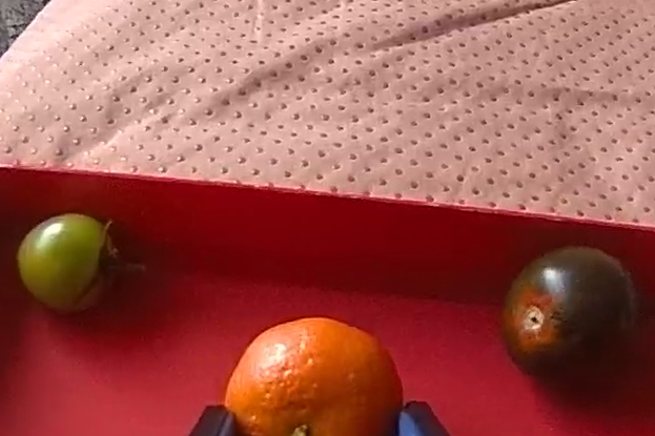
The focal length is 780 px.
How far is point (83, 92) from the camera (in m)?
0.276
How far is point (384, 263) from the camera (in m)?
0.213
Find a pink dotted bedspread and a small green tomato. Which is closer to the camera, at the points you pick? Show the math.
Pink dotted bedspread: at (499, 16), depth: about 31.0 cm
Small green tomato: at (67, 253), depth: about 19.9 cm
Compare the depths: 19.9 < 31.0
Answer: small green tomato
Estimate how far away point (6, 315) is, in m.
0.211
